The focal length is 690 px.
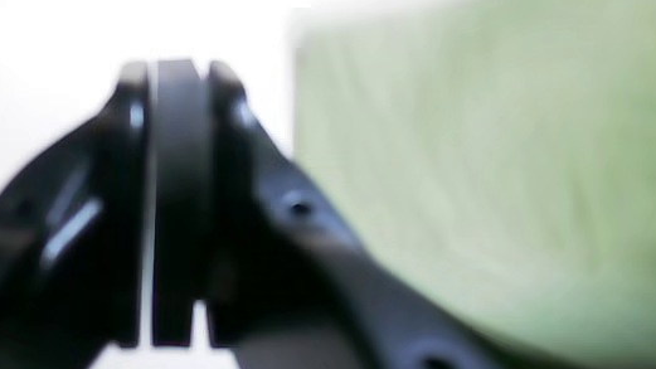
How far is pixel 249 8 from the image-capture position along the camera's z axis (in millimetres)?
452

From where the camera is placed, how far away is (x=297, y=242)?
82 millimetres

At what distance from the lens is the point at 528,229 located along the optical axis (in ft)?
1.365

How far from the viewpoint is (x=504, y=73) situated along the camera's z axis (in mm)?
467

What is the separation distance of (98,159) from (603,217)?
1.260ft

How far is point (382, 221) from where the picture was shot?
39.7cm

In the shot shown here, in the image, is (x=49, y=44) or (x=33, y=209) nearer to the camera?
(x=33, y=209)

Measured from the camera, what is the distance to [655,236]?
17.00 inches

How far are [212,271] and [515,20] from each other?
0.434m

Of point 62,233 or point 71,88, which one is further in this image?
point 71,88

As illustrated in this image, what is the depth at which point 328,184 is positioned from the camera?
0.400 metres

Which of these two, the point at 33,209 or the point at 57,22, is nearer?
the point at 33,209

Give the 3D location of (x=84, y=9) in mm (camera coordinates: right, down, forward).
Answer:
(-158, -115, 424)

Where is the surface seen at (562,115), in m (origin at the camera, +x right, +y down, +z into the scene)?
(0.137, -0.043, 0.460)

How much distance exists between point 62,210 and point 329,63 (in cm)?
37.2

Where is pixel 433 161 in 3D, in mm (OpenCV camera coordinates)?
(58, -14, 423)

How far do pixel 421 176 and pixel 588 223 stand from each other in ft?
0.306

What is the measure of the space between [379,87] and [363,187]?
0.072 meters

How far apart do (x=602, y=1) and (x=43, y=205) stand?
503mm

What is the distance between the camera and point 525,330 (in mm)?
387

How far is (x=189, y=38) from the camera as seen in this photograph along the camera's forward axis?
429mm
